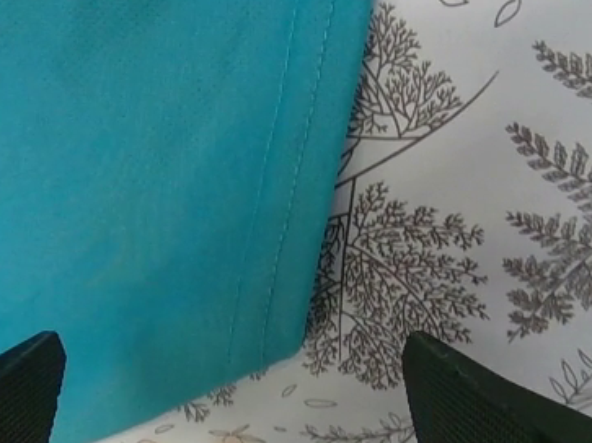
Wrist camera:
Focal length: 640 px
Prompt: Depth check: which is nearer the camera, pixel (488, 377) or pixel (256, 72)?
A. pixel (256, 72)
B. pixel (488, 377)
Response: B. pixel (488, 377)

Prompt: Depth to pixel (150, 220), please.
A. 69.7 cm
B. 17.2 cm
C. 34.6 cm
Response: B. 17.2 cm

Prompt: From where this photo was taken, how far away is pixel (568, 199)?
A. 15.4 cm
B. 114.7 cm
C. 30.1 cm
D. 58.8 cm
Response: A. 15.4 cm

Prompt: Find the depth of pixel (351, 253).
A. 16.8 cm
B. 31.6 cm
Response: A. 16.8 cm

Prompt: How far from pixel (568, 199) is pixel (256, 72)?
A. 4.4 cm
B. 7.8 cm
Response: B. 7.8 cm

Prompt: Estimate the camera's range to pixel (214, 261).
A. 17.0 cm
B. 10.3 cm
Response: A. 17.0 cm

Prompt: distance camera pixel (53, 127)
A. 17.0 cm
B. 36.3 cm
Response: A. 17.0 cm

